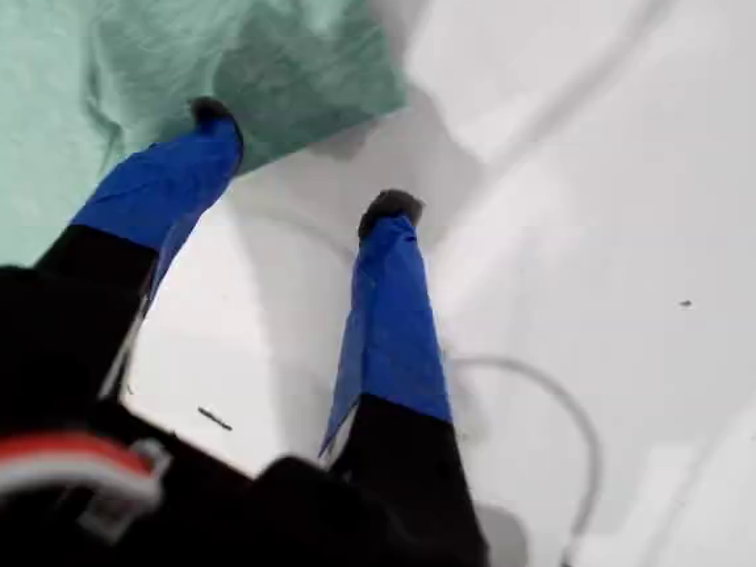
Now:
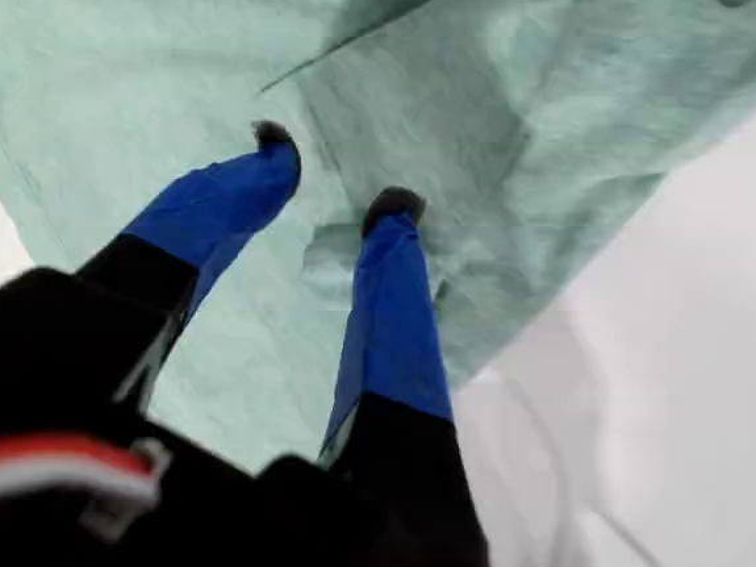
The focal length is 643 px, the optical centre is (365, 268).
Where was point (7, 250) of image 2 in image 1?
out of view
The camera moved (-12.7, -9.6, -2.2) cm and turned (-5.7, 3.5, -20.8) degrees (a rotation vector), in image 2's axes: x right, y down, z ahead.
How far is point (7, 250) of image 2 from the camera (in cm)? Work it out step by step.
Same point in image 1: out of view, so can't triangulate
Estimated depth ≈ 45.4 cm
